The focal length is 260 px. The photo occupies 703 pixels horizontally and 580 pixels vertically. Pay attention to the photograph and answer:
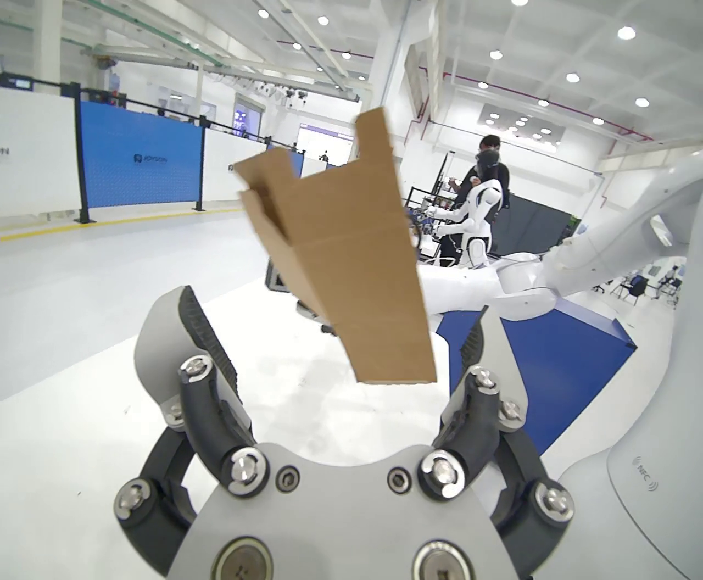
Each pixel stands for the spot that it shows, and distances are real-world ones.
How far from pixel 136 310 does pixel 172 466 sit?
1.912 metres

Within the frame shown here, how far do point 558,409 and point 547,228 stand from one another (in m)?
4.985

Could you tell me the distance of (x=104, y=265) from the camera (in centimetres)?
185.7

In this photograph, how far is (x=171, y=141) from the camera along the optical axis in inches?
111.50

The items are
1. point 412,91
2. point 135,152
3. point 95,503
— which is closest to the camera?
point 95,503

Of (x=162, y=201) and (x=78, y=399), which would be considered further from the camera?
(x=162, y=201)

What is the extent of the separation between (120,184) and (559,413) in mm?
3842

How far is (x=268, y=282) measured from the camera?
1.160 ft

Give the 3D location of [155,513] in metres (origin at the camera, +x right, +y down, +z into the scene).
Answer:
(-0.047, 0.054, 0.061)

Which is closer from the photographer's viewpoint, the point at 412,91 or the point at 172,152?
the point at 172,152

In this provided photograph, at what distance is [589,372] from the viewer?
2.982 ft

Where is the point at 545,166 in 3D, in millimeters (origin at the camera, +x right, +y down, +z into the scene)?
(4743, -3059, 5868)

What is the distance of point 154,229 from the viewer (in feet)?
8.745

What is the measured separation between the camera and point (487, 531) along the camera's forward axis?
5.0 cm

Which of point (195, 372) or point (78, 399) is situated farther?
point (78, 399)

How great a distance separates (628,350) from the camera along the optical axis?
0.820 meters

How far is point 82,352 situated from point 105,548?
4.630 feet

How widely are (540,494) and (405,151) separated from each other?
7.703 metres

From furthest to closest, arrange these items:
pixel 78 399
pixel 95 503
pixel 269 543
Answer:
1. pixel 78 399
2. pixel 95 503
3. pixel 269 543

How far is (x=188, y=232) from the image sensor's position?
9.237 feet

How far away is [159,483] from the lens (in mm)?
70

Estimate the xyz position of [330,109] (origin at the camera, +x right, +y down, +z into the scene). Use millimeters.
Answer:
(-260, -4318, 5883)

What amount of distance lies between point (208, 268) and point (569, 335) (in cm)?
240.9
